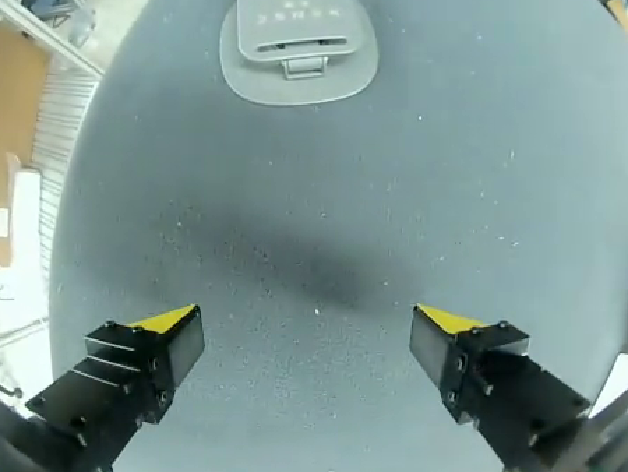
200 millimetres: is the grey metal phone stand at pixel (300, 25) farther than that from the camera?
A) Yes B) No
B
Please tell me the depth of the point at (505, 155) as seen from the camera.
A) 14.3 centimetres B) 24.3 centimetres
A
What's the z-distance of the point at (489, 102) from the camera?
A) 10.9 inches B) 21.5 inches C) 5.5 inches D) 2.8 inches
C
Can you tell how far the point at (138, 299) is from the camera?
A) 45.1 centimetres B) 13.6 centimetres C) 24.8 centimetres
B
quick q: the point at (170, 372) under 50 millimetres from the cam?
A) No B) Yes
A
